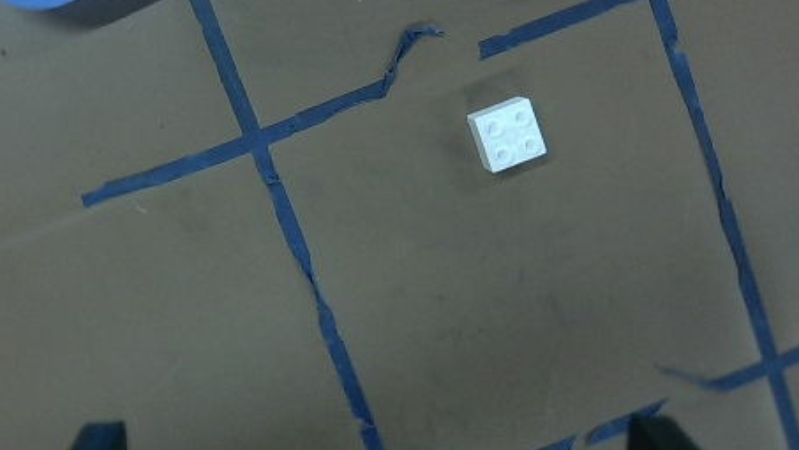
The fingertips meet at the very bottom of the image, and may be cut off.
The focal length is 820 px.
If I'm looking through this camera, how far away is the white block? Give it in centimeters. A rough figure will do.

44 centimeters

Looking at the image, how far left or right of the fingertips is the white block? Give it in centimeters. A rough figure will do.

right by 9 centimeters

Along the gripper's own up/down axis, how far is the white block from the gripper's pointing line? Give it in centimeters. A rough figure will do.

up by 3 centimeters

